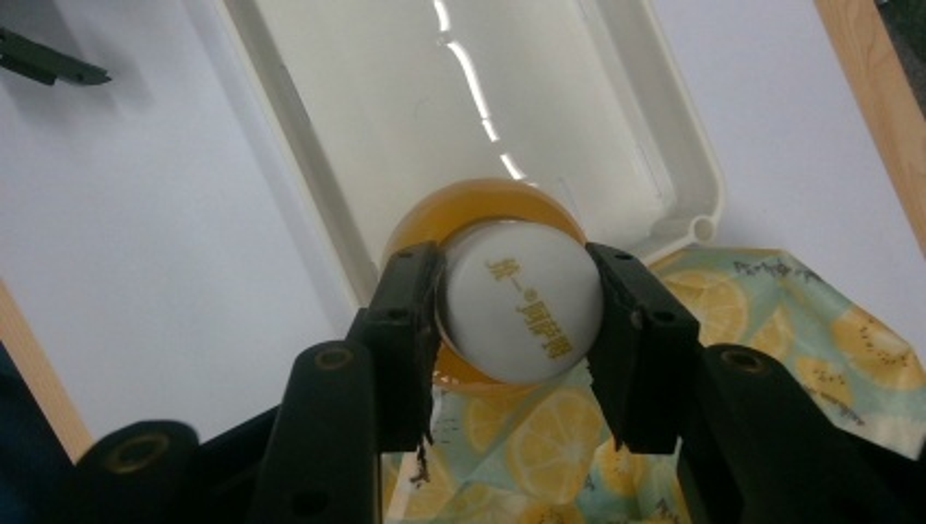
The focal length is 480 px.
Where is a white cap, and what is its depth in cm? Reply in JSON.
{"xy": [518, 315], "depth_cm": 9.3}
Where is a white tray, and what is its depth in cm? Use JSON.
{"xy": [433, 92], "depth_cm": 26.2}
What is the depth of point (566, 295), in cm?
9.4
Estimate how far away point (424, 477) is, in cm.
19.1
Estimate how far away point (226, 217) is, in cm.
24.6
